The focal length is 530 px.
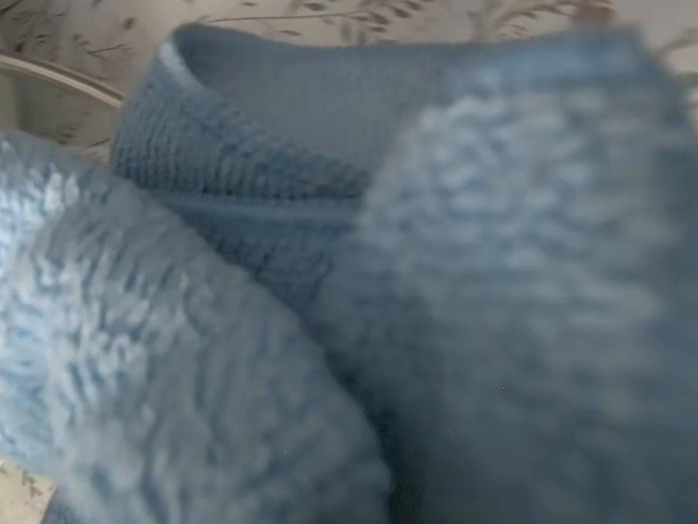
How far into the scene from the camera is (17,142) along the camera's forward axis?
0.225 feet

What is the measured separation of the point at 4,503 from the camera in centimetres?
32.3

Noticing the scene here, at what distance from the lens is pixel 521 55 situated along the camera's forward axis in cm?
6.0

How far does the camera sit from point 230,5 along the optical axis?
288mm

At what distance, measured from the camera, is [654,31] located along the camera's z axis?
0.882 feet

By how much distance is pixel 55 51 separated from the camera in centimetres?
30.2
